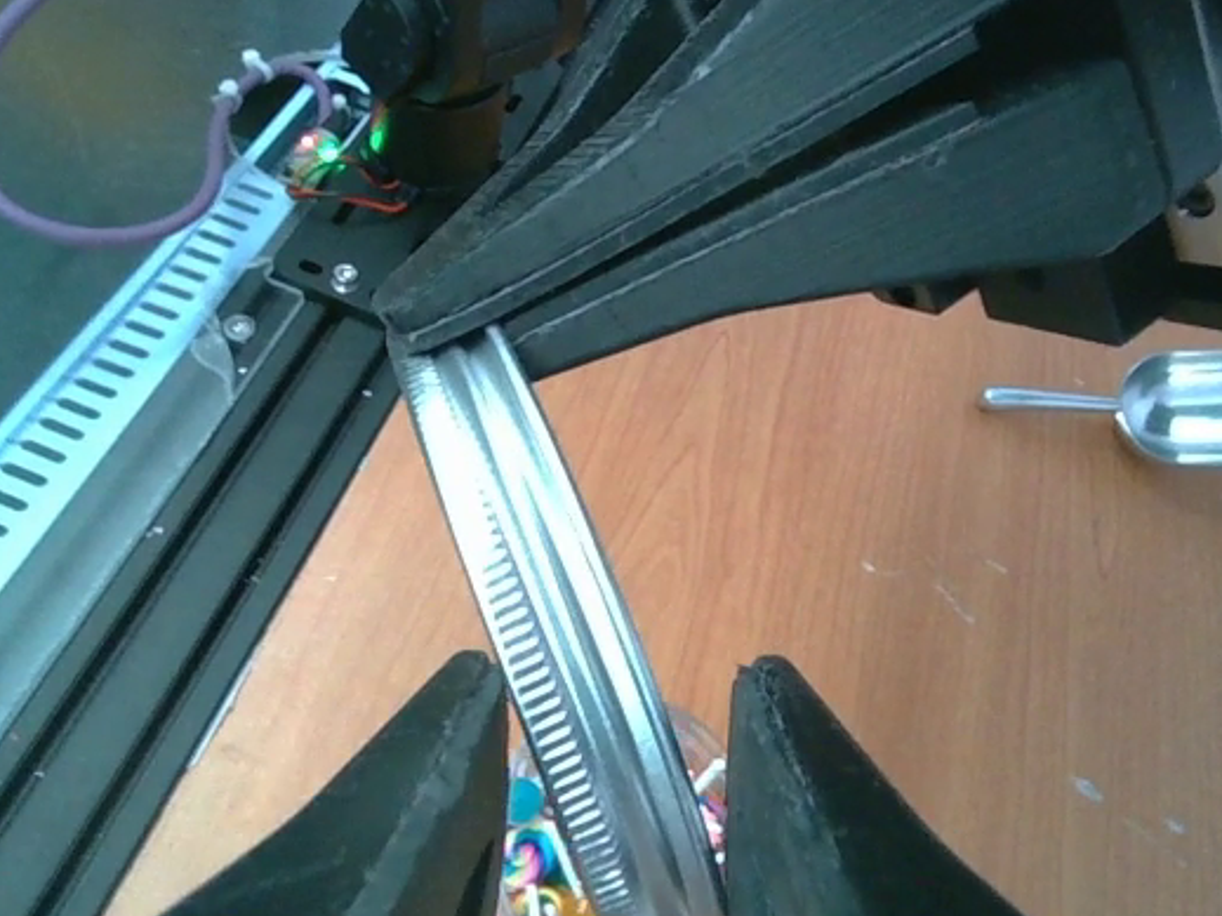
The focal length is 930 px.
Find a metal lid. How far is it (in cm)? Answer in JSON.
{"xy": [563, 639], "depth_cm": 8.5}
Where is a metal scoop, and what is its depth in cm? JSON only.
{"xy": [1192, 406], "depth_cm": 44.2}
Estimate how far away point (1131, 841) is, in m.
0.362
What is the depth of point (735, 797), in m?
0.085
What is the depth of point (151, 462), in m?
0.357
